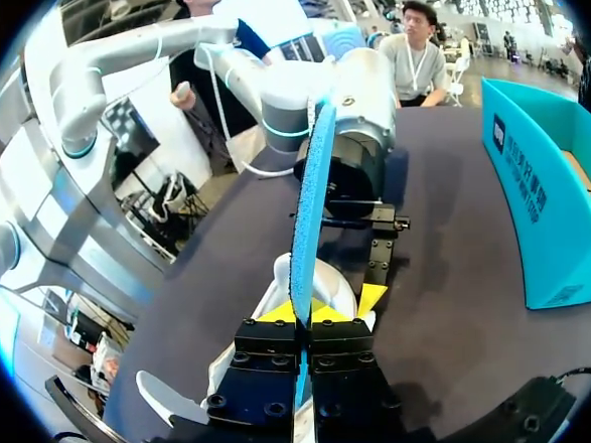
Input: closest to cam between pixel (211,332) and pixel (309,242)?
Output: Pixel (309,242) is closer.
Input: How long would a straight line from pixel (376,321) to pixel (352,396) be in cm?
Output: Around 17.1cm.
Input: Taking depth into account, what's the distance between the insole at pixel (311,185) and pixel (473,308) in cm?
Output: Looks like 22.1cm.
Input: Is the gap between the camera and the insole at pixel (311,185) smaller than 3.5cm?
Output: no
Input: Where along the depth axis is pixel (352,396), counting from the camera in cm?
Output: 4.9cm or so.
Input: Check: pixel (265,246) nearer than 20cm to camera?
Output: no
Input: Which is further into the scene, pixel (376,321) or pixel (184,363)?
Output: pixel (184,363)
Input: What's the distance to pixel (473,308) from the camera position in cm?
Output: I'd say 14.9cm.
